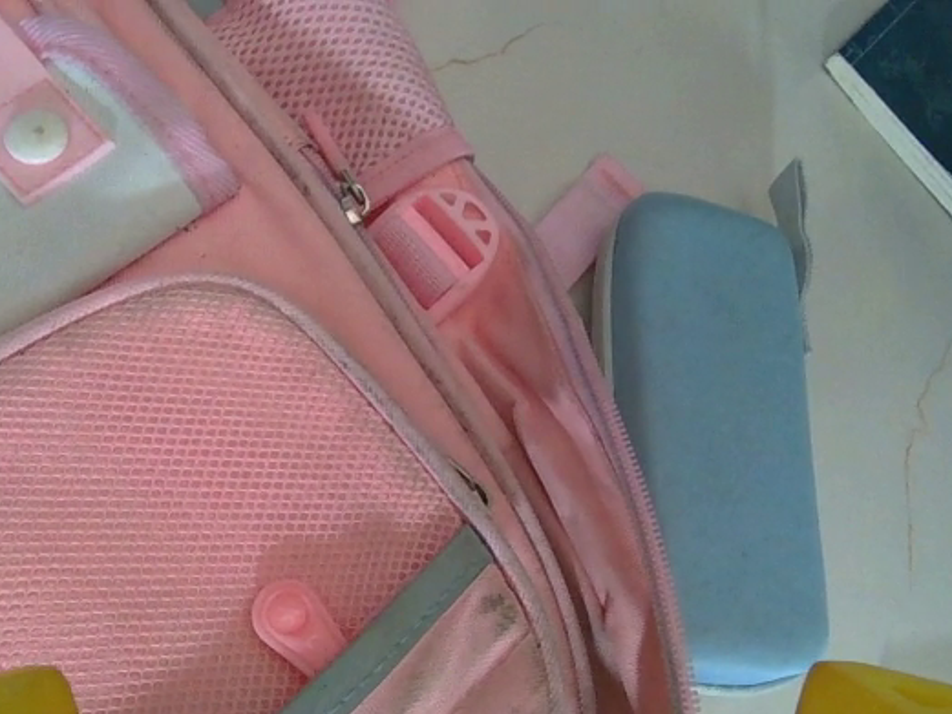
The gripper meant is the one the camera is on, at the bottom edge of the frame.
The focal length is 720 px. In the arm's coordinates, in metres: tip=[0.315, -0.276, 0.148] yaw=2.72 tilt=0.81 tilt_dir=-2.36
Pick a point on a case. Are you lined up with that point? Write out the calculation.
Case: pixel (715, 473)
Spot straight below the gripper: (339, 686)
Error right in the picture ≈ 0.131 m
Error up in the picture ≈ 0.061 m
Picture right, in the arm's axes = (cos(yaw), sin(yaw)) = (cos(2.72), sin(2.72)) = (-0.912, 0.409)
Picture up, in the arm's axes = (-sin(yaw), cos(yaw)) = (-0.409, -0.912)
Move = error right × picture right + error up × picture up = 0.131 × (-0.912, 0.409) + 0.061 × (-0.409, -0.912) = (-0.144, -0.002) m
Goal = tip + move = (0.315, -0.276) + (-0.144, -0.002) = (0.171, -0.278) m
Length of the move = √((-0.144)² + (-0.002)²) = 0.144 m
Lined up (within 0.02 m)? 0.144 ≥ 0.02, so no
